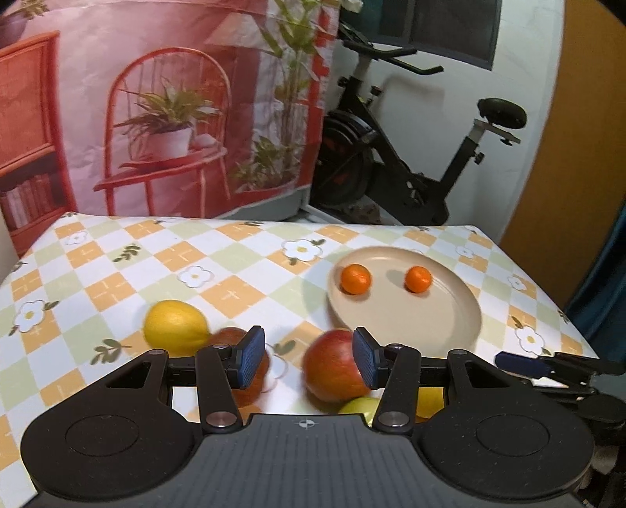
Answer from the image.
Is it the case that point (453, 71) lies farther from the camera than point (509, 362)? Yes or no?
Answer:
yes
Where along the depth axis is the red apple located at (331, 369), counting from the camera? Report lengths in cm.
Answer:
21.3cm
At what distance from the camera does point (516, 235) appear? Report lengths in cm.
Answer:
71.9cm
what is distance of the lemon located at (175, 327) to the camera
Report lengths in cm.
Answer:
22.4cm
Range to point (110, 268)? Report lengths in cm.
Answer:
33.4cm
